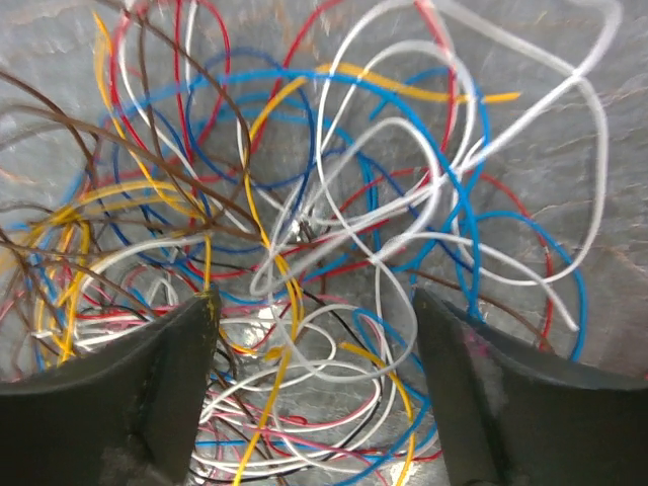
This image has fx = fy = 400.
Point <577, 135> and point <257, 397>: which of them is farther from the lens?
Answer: point <257, 397>
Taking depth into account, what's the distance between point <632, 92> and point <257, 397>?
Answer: 20.7 centimetres
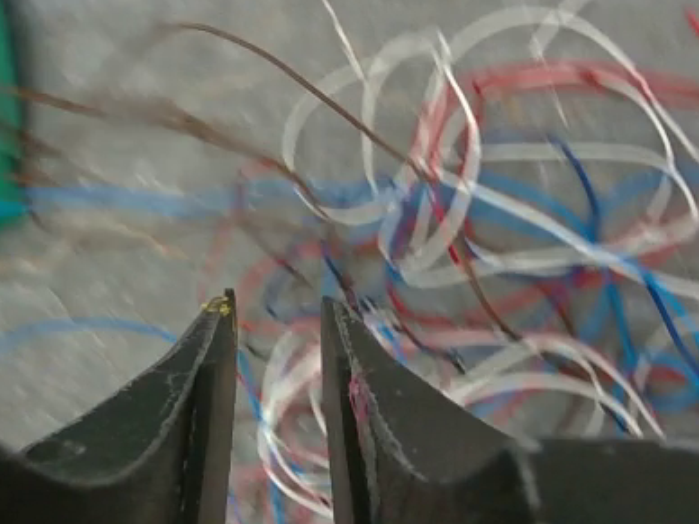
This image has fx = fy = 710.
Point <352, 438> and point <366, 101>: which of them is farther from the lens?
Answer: point <366, 101>
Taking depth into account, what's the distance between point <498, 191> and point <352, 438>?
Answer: 20.4 centimetres
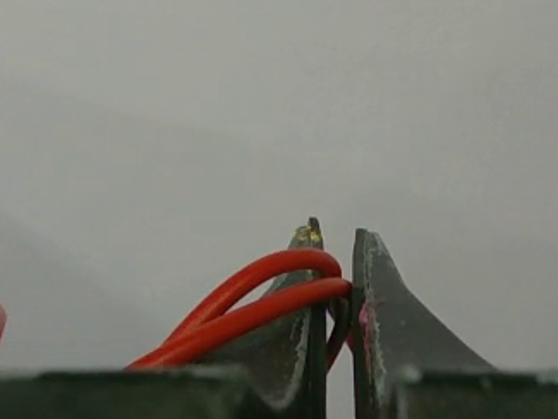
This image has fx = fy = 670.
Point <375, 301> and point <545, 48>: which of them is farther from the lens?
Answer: point <545, 48>
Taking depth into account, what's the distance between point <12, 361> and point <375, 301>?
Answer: 76.8 centimetres
